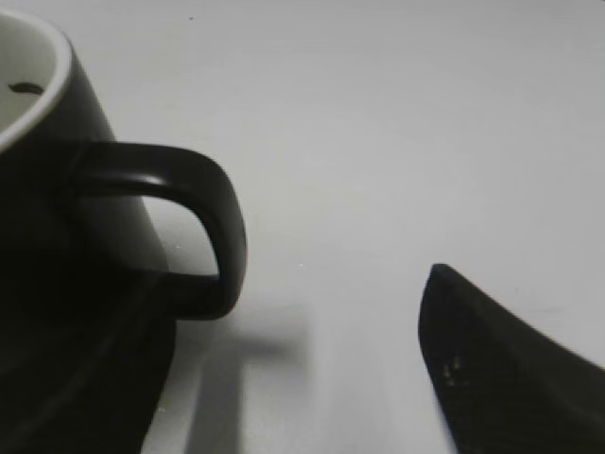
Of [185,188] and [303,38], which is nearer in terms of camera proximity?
[185,188]

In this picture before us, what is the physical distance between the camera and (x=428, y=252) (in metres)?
0.171

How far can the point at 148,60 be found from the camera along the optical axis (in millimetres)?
264

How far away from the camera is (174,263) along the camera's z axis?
0.546ft

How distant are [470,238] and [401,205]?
0.029 m

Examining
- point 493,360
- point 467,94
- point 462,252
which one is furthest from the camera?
point 467,94

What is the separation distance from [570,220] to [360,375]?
108mm

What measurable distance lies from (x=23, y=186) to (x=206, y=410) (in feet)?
0.263

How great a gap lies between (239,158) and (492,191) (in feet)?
0.356

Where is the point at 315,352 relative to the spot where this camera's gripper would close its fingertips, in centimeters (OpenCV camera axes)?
(0.5, 1.9, 2.3)

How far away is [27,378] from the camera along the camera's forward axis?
0.073m

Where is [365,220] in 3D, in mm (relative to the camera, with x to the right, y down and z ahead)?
(24, 4, 181)

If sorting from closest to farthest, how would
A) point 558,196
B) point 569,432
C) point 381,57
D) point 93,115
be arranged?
1. point 569,432
2. point 93,115
3. point 558,196
4. point 381,57

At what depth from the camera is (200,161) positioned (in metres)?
0.100

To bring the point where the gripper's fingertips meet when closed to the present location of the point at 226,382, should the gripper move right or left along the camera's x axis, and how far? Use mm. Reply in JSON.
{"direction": "left", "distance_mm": 22}

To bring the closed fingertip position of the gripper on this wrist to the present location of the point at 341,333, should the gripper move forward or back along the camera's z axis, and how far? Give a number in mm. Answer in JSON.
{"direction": "forward", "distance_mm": 27}

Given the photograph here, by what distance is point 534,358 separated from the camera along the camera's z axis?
7.9 centimetres

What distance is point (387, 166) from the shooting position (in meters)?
0.203

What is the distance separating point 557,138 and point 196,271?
0.174 meters

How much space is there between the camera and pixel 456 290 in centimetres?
10.4

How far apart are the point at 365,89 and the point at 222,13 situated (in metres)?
0.123

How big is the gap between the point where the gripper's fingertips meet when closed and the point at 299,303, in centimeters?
3.5

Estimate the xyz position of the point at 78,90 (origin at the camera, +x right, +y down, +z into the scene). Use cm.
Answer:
(-4.8, -2.5, 10.0)

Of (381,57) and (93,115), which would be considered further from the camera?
(381,57)

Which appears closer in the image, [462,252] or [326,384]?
[326,384]

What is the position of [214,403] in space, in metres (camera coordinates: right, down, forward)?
(-0.026, 0.055, 0.133)

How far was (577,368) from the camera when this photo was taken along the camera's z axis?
76 mm
